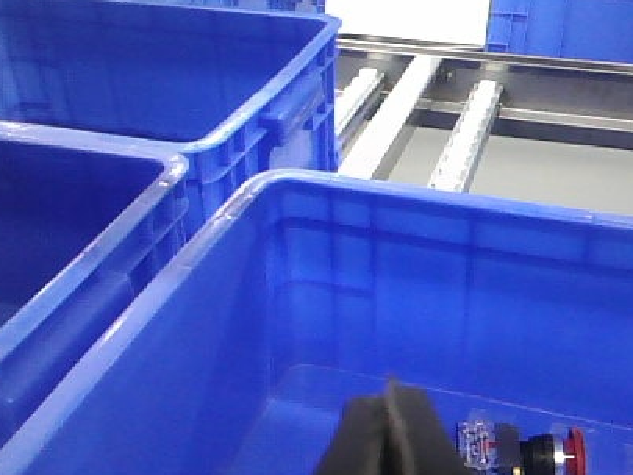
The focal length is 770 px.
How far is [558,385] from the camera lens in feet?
1.67

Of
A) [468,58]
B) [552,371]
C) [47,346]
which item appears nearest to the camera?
[47,346]

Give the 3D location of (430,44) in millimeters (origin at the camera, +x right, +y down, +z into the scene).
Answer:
(179, -303, 1199)

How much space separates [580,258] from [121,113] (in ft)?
2.07

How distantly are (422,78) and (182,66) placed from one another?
350 mm

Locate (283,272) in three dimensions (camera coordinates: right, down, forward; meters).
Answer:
(-0.022, 0.024, 0.532)

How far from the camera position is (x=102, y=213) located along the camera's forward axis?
0.57m

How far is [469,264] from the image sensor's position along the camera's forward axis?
0.48m

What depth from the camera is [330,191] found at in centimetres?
49.3

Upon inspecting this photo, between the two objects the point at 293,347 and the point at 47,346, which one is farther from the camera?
the point at 293,347

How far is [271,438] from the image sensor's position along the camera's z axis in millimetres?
522

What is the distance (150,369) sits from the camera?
388mm

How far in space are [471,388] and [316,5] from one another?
1.46m

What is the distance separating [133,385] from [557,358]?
0.901ft

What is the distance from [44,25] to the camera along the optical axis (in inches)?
35.50

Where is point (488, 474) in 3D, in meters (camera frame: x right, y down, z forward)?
(0.105, 0.145, 0.465)

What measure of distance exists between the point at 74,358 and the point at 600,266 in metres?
0.30

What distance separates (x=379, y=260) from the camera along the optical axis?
0.51 meters

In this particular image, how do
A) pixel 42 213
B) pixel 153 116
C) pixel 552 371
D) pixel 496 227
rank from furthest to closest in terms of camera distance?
pixel 153 116 > pixel 42 213 > pixel 552 371 > pixel 496 227

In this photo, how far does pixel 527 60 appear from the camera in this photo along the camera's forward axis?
1.10m

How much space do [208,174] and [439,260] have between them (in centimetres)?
17.8

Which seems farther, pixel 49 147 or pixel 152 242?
pixel 49 147

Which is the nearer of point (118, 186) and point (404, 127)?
point (118, 186)
